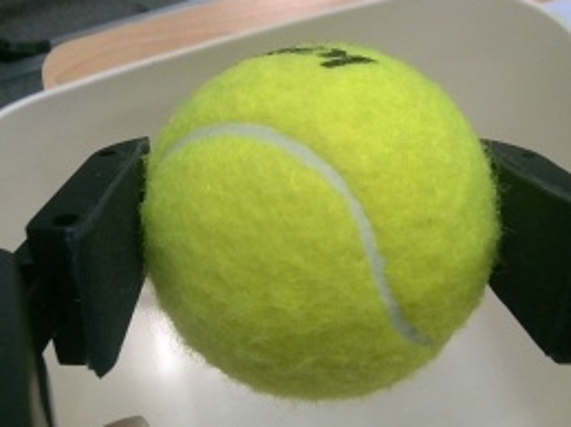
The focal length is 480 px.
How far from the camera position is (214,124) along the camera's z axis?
0.286 ft

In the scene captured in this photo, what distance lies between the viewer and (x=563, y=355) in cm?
8.5

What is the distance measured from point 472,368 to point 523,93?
138 mm

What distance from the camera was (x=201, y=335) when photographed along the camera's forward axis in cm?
9.1

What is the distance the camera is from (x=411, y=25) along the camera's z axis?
0.488 ft

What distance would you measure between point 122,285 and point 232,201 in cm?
2.8

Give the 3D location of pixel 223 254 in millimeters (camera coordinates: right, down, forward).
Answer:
(-11, 7, 83)

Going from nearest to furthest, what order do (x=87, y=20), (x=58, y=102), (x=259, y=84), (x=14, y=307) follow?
(x=14, y=307) → (x=259, y=84) → (x=58, y=102) → (x=87, y=20)

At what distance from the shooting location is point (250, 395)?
23.3 cm

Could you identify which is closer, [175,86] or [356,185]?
[356,185]

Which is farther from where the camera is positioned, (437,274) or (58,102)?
(58,102)

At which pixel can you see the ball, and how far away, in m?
(320, 219), 0.078 m

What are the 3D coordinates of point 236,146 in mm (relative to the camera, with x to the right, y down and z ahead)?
(-8, -12, 82)

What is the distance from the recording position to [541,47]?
0.137 metres

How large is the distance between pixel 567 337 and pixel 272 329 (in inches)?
2.03

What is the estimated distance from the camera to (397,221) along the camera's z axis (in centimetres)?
7.8

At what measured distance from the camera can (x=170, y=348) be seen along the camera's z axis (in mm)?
244
